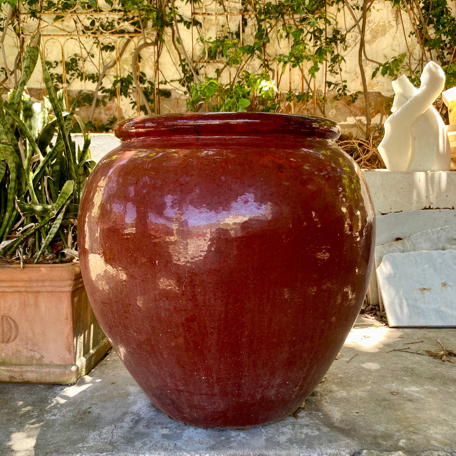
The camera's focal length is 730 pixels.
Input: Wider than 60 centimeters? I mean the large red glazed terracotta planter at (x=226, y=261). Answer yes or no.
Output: Yes.
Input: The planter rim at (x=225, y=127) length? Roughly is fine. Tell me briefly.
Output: The physical length of the planter rim at (x=225, y=127) comes to roughly 55 centimeters.
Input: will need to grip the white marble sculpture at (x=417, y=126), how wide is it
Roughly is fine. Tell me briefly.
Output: The estimated width of the white marble sculpture at (x=417, y=126) is 26 centimeters.
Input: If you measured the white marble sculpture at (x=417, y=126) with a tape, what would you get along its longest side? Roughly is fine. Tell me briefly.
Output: The estimate for the length of the white marble sculpture at (x=417, y=126) is 46 centimeters.
